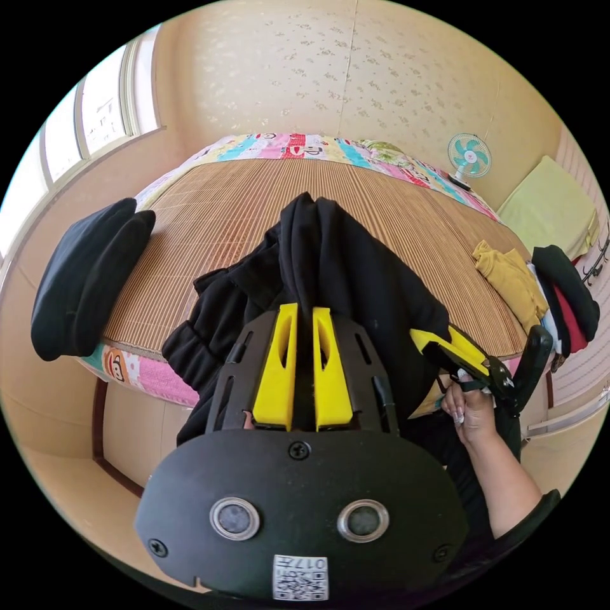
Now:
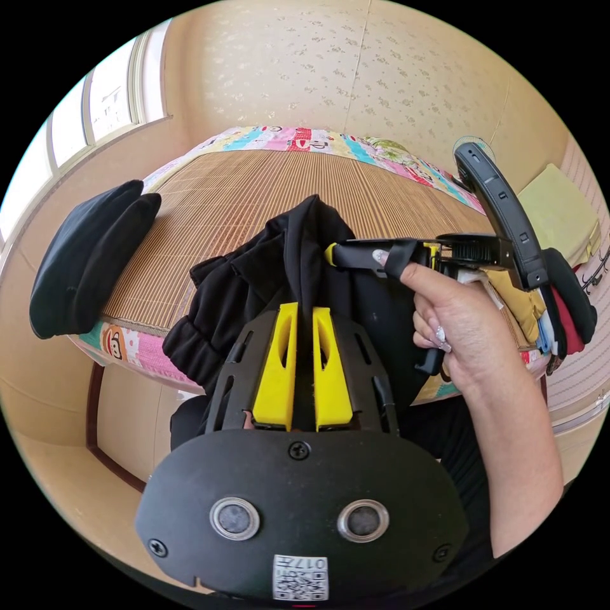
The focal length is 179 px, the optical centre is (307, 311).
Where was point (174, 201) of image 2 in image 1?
[168, 217]
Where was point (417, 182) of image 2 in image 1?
[413, 184]
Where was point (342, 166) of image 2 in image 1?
[337, 171]
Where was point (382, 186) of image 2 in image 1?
[378, 191]
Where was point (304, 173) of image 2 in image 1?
[298, 182]
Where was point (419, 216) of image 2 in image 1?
[417, 220]
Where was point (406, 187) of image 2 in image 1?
[402, 190]
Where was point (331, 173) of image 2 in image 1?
[326, 180]
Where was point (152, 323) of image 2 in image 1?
[152, 347]
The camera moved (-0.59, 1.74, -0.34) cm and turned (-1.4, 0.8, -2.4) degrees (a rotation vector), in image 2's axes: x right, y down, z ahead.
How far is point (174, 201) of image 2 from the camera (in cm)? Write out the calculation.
Same point in image 1: (168, 217)
Lens distortion: too large to triangulate
Depth by eye ≈ 31.1 cm
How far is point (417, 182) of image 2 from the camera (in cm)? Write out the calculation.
Same point in image 1: (413, 184)
Lens distortion: too large to triangulate
Depth by eye ≈ 56.1 cm
